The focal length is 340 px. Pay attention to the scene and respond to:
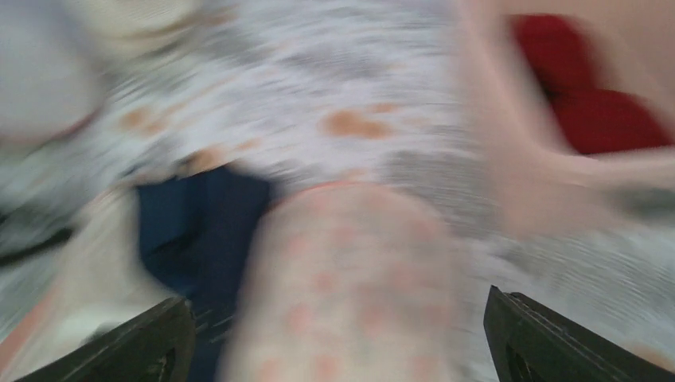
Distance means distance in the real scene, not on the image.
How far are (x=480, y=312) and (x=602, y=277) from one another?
0.368 feet

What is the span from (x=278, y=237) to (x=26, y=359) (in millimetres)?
247

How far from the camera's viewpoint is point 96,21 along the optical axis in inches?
17.41

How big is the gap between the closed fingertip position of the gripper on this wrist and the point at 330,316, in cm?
21.6

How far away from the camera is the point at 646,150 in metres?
0.267

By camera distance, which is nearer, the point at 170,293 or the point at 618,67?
the point at 170,293

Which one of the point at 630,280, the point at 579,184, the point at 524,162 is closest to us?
the point at 579,184

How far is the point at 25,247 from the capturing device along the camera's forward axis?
1.021 feet

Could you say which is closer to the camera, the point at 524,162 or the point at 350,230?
the point at 524,162

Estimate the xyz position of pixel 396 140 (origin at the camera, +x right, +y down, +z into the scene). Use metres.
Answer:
(0.066, -0.062, 0.398)

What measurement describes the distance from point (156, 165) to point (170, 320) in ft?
1.253

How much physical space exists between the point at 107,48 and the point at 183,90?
126 millimetres

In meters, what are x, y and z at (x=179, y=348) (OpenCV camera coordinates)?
(-0.042, 0.041, 0.090)

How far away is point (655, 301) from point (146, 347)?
36.9cm

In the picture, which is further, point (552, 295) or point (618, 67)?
point (618, 67)

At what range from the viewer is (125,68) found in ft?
1.713

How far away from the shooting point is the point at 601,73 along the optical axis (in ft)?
1.125

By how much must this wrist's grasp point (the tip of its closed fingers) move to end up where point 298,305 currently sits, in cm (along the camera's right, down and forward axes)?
(-3.9, 6.6, 21.2)

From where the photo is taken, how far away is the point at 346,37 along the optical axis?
0.518m

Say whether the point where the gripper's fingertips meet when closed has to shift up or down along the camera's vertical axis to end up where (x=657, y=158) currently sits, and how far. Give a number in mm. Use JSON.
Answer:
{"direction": "up", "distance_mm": 53}

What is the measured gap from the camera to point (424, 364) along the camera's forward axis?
0.890 ft

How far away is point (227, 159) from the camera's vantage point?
0.409m

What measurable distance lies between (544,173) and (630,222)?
18.7 centimetres

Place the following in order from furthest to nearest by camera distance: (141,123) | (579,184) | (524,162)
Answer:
1. (141,123)
2. (524,162)
3. (579,184)

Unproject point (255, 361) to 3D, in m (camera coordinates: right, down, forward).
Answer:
(-0.070, 0.141, 0.285)

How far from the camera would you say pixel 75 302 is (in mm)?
306

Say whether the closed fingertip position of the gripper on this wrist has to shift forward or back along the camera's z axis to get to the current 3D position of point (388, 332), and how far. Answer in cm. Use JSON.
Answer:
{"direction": "forward", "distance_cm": 19.2}
